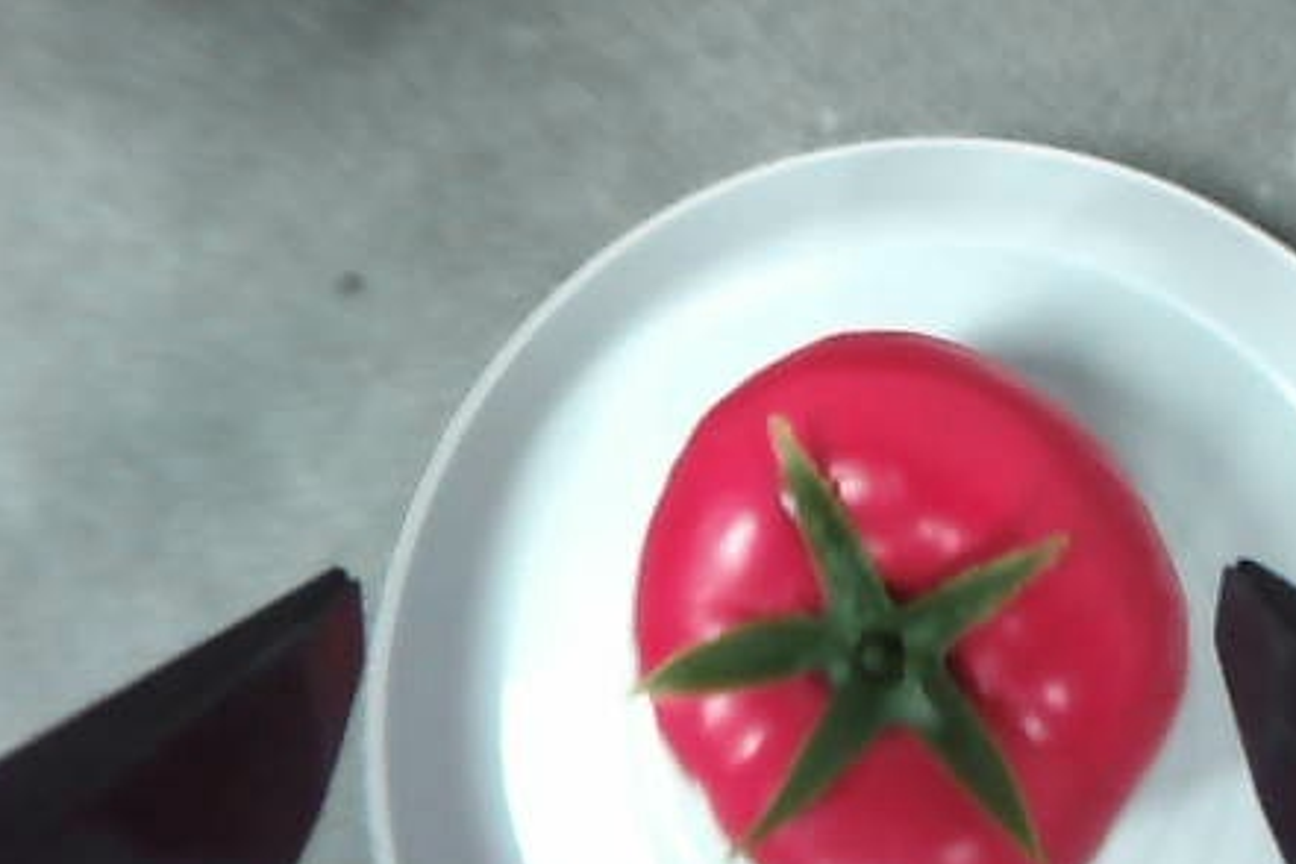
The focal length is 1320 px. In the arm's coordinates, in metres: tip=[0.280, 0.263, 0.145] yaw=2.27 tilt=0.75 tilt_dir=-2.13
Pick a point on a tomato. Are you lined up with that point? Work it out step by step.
Tomato: at (980, 771)
Going straight down, the gripper lands at: (896, 645)
Gap right in the image ~ 0.010 m
Gap up in the image ~ -0.015 m
Image right, in the arm's axes = (cos(yaw), sin(yaw)) = (cos(2.27), sin(2.27)) = (-0.644, 0.765)
Image up, in the arm's axes = (-sin(yaw), cos(yaw)) = (-0.765, -0.644)
Move = gap right * image right + gap up * image up = 0.010 * (-0.644, 0.765) + (-0.015) * (-0.765, -0.644) = (0.005, 0.017) m
Target = tip + move = (0.280, 0.263) + (0.005, 0.017) = (0.285, 0.280) m
Distance to move = sqrt(0.005**2 + 0.017**2) = 0.018 m
Lined up (within 0.02 m)? 0.018 < 0.02, so yes
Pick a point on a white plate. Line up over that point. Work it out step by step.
White plate: at (548, 853)
Going straight down, the gripper lands at: (896, 645)
Gap right in the image ~ -0.073 m
Gap up in the image ~ -0.030 m
Image right, in the arm's axes = (cos(yaw), sin(yaw)) = (cos(2.27), sin(2.27)) = (-0.644, 0.765)
Image up, in the arm's axes = (-sin(yaw), cos(yaw)) = (-0.765, -0.644)
Move = gap right * image right + gap up * image up = -0.073 * (-0.644, 0.765) + (-0.030) * (-0.765, -0.644) = (0.070, -0.037) m
Target = tip + move = (0.280, 0.263) + (0.070, -0.037) = (0.350, 0.226) m
Distance to move = sqrt(0.070**2 + (-0.037)**2) = 0.079 m
Lined up already (within 0.02 m)? 0.079 >= 0.02, so no
